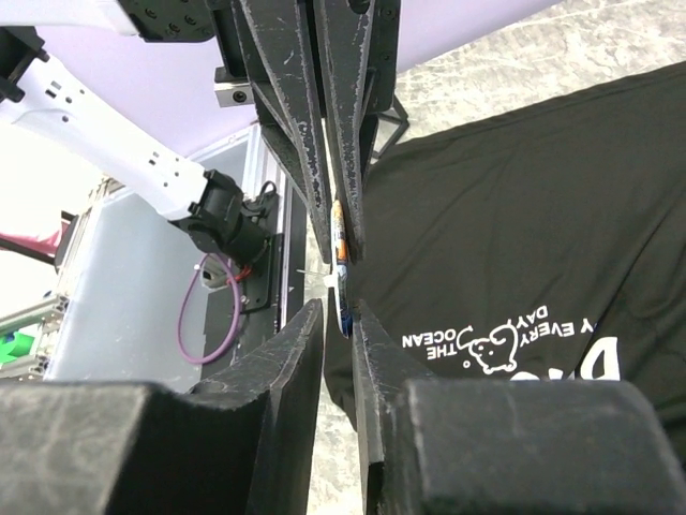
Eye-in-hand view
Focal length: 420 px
Q1. what sideways move puts the gripper in line with the clothing located at (527, 227)? A rough figure will do.
A1. Just about 8 inches to the right.

Q2. Would a 5 inches advance of the TCP along its approach vector fall short of the clothing located at (527, 227)? (yes/no)
A2. yes

